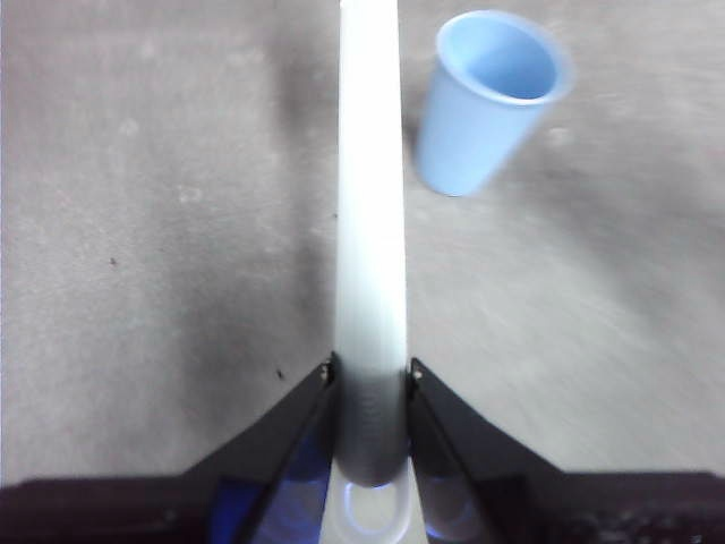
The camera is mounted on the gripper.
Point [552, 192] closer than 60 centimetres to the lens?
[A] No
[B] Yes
B
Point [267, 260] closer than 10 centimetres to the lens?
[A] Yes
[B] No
B
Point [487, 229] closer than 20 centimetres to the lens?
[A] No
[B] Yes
A
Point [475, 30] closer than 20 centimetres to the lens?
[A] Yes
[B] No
B
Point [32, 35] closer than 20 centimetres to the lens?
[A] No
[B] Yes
A
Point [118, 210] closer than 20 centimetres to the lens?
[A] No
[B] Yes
A
